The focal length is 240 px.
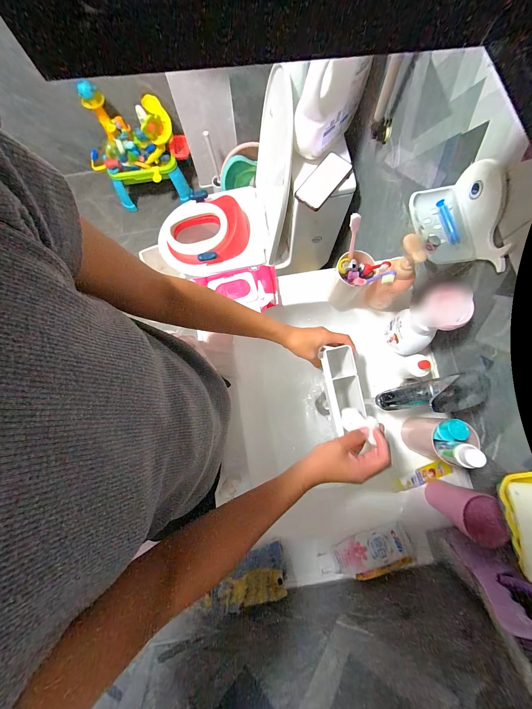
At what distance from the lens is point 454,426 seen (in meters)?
0.364

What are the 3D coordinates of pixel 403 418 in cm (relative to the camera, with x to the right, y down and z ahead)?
(27.2, 12.7, 47.9)

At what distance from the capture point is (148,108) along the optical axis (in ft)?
3.641

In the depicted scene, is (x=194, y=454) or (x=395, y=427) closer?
(x=194, y=454)

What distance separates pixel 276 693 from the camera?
281mm

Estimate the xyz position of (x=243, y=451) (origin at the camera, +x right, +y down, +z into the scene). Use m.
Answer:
(-0.046, 0.197, 0.489)

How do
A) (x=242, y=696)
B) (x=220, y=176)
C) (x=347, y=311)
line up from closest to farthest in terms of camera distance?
(x=242, y=696) < (x=347, y=311) < (x=220, y=176)

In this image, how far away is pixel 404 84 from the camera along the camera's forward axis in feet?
1.455

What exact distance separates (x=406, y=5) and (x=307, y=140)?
0.517 meters

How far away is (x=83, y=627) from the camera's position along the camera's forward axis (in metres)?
0.218

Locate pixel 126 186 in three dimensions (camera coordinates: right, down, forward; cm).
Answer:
(-77.8, -93.9, 135.2)

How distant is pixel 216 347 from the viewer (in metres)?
0.518

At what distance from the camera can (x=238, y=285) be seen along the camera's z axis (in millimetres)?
507

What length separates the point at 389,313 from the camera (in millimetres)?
525

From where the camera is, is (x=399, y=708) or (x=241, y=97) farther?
(x=241, y=97)

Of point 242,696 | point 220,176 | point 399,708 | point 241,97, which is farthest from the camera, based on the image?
point 220,176

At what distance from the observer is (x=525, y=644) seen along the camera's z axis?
10.76 inches

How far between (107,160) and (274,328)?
1427mm

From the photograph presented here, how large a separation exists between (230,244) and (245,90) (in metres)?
0.651

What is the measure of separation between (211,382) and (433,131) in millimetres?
552

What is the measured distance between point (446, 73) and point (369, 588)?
0.834 m

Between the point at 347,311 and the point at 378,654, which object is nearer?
the point at 378,654

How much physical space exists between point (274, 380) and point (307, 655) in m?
0.456
